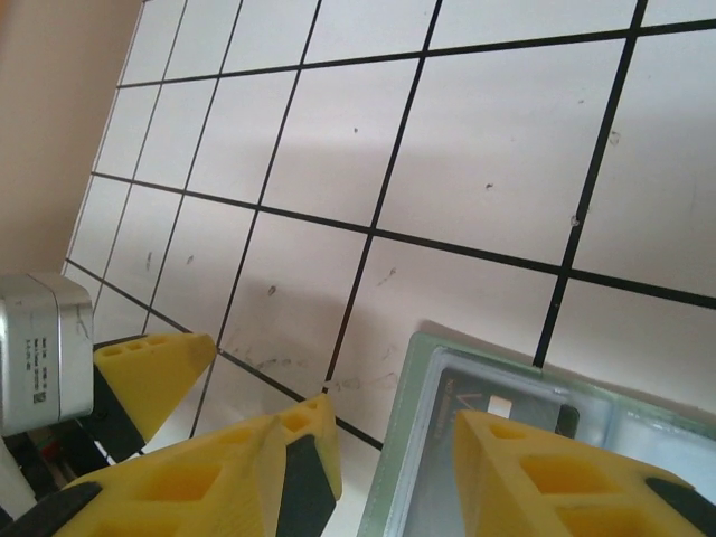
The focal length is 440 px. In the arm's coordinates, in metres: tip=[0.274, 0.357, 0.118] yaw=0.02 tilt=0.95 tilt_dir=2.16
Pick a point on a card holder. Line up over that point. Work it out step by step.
Card holder: pixel (508, 393)
Spot straight below the gripper: (525, 419)
Offset right in the image ≈ -0.006 m
Offset up in the image ≈ 0.010 m
Image right, in the arm's axes = (cos(yaw), sin(yaw)) = (cos(0.02), sin(0.02)) = (1.000, 0.020)
Image up, in the arm's axes = (-sin(yaw), cos(yaw)) = (-0.020, 1.000)
Move = offset right × image right + offset up × image up = -0.006 × (1.000, 0.020) + 0.010 × (-0.020, 1.000) = (-0.006, 0.010) m
Target = tip + move = (0.274, 0.357) + (-0.006, 0.010) = (0.268, 0.367) m
Length of the move = √((-0.006)² + 0.010²) = 0.012 m
Lined up before the move (within 0.02 m)? 0.012 < 0.02, so yes
